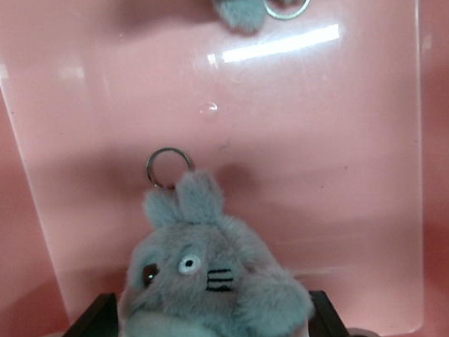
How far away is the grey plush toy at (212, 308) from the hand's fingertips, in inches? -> 1.6 inches
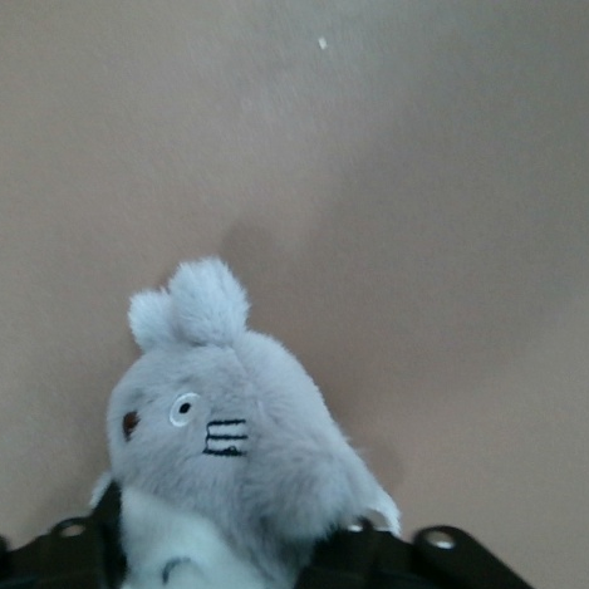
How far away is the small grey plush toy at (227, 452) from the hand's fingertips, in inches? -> 1.8 inches
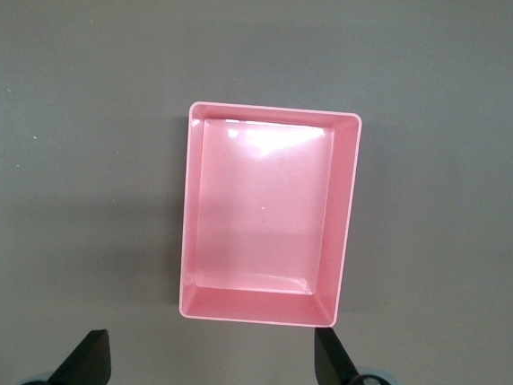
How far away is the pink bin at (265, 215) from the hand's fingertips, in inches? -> 17.6 inches
